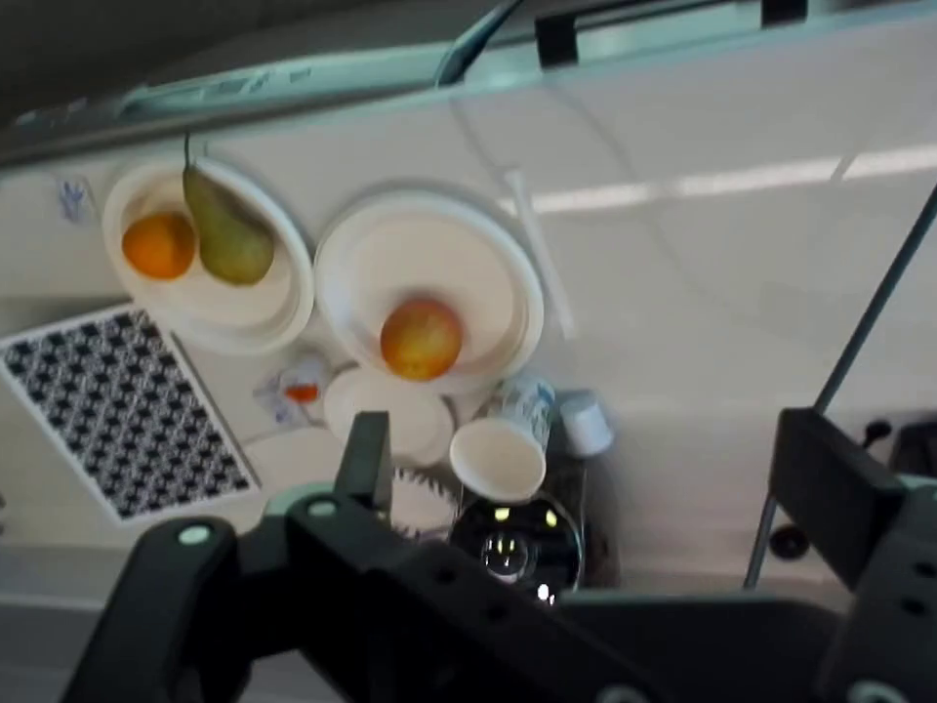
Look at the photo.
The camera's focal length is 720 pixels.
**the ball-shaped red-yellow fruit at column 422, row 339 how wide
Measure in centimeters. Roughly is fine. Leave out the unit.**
8

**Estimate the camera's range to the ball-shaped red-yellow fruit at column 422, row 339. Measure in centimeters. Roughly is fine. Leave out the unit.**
66

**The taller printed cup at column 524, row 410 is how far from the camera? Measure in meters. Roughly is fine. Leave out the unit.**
0.65

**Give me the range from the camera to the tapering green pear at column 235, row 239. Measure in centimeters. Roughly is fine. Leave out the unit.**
68

